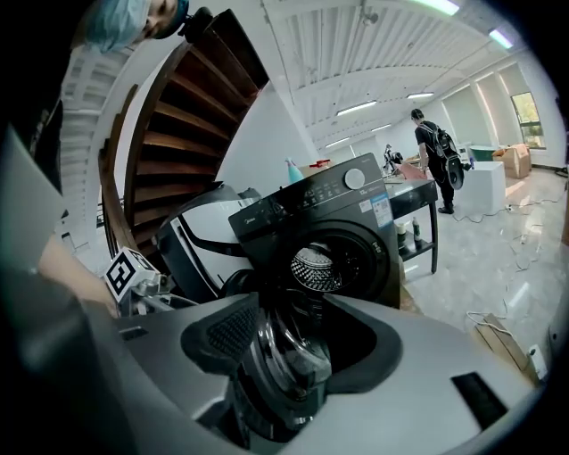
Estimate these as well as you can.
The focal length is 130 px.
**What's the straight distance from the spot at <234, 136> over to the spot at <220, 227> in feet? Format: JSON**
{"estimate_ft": 5.5}

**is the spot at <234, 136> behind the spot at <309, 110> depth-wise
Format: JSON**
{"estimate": false}

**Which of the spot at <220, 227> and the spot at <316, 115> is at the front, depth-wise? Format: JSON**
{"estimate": "spot at <220, 227>"}

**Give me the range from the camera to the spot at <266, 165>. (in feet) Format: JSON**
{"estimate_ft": 5.9}

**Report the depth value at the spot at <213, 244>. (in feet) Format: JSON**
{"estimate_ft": 2.4}

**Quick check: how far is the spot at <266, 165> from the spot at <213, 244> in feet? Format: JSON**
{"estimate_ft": 4.7}

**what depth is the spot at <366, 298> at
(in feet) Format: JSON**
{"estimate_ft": 1.7}

